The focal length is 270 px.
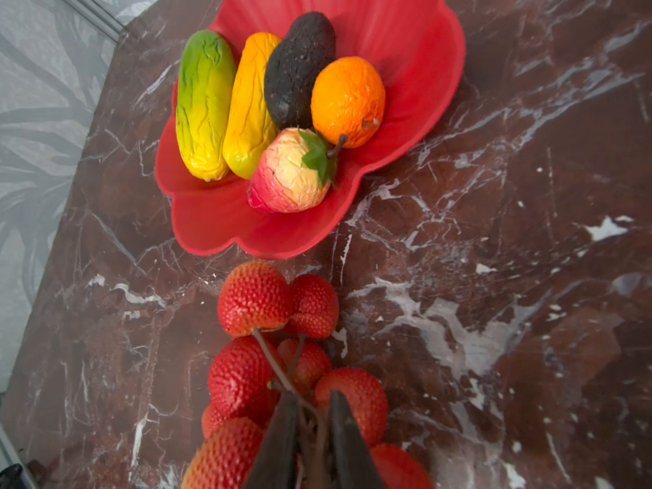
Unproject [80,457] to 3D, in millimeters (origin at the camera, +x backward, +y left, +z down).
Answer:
(-282, 268, 218)

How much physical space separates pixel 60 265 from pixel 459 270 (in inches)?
22.87

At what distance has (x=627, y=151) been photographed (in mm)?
135

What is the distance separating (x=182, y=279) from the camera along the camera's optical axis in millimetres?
268

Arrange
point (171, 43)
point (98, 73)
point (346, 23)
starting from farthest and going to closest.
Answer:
point (98, 73) > point (171, 43) > point (346, 23)

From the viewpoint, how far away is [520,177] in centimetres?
15.2

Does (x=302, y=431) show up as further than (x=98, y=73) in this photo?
No

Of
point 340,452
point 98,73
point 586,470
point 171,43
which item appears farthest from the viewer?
point 98,73

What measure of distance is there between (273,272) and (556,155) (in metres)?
0.156

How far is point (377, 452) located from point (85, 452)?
34.7cm

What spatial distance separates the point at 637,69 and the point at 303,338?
0.205 metres

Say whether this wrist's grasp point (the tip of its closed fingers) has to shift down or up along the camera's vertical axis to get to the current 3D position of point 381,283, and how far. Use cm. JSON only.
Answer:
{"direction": "up", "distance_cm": 2.8}

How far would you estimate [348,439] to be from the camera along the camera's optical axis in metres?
0.071

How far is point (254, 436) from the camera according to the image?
0.360ft

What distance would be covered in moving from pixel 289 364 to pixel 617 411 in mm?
140

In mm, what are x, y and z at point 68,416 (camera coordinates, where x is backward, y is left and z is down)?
(-313, 312, 195)

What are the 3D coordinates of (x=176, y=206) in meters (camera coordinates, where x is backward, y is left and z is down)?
(-0.212, 0.119, -0.028)

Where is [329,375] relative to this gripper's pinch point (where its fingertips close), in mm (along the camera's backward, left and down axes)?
(-47, -8, 11)

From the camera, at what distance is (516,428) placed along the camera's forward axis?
0.130m

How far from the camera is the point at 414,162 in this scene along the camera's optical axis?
7.15 inches

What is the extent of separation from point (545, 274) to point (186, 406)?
0.872 ft

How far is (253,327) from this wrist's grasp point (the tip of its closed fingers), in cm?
5.6

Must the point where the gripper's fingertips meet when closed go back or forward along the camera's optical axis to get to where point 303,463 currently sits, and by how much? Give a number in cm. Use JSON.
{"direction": "back", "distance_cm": 1.8}

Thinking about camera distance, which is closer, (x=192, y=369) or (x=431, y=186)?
(x=431, y=186)

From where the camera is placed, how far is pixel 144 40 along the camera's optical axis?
470 millimetres

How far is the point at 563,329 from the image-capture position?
0.131 metres

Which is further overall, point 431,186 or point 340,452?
point 431,186
